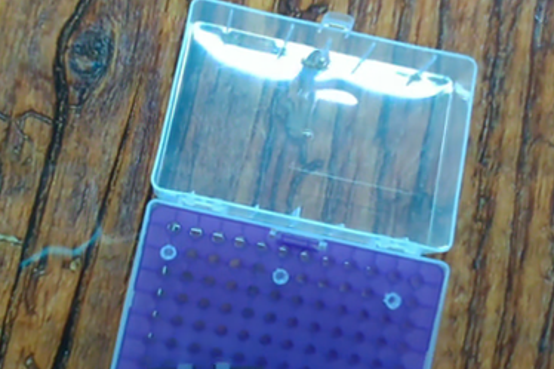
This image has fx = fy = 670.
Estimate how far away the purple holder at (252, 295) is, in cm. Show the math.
Actual size ≈ 12.1 cm
Edge pixels: (129, 293), (432, 356)
Size in pixels = √((432 − 129)² + (356 − 293)²) = 309 px
Distance = focal length × actual size / size in pixels = 670 × 12.1 / 309 = 26.2 cm
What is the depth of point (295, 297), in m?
0.260
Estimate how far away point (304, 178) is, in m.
0.304
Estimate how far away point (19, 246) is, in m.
0.300
